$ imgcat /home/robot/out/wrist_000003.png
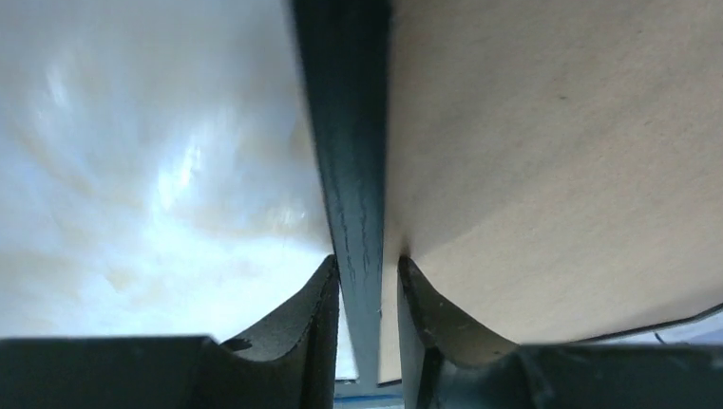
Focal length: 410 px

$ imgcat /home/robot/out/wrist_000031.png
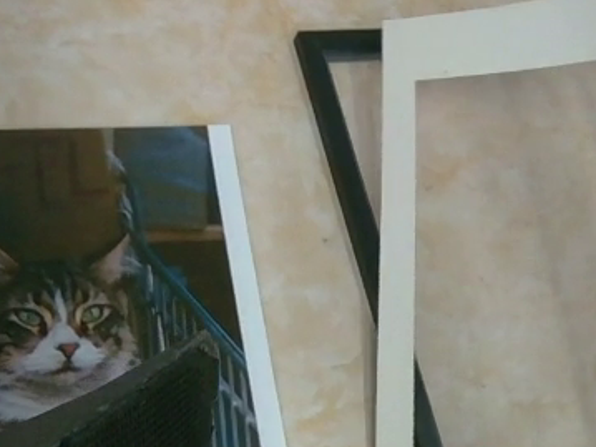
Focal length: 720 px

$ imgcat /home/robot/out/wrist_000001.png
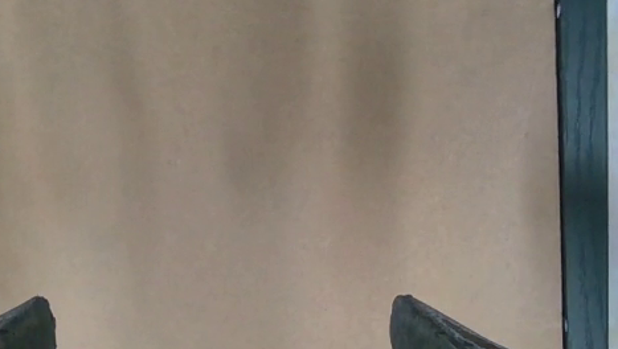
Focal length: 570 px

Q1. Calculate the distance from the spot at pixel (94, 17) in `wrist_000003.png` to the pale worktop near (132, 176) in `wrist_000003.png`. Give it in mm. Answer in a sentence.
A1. A straight line from the spot at pixel (94, 17) in `wrist_000003.png` to the pale worktop near (132, 176) in `wrist_000003.png` would be 41 millimeters long.

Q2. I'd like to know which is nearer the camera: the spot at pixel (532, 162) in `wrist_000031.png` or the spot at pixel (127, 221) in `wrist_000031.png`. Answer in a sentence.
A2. Of the spot at pixel (532, 162) in `wrist_000031.png` and the spot at pixel (127, 221) in `wrist_000031.png`, nearest the camera position is the spot at pixel (127, 221) in `wrist_000031.png`.

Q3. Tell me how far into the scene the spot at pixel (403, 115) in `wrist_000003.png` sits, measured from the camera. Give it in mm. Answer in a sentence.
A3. Along the camera's viewing axis, the spot at pixel (403, 115) in `wrist_000003.png` is 99 millimeters out.

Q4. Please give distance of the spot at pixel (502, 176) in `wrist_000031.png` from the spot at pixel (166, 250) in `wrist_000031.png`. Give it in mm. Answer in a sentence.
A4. As the crow flies, the spot at pixel (502, 176) in `wrist_000031.png` to the spot at pixel (166, 250) in `wrist_000031.png` is 281 millimeters.

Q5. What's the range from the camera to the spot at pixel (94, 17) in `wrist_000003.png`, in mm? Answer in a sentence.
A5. The spot at pixel (94, 17) in `wrist_000003.png` has a depth from the camera of 67 millimeters.

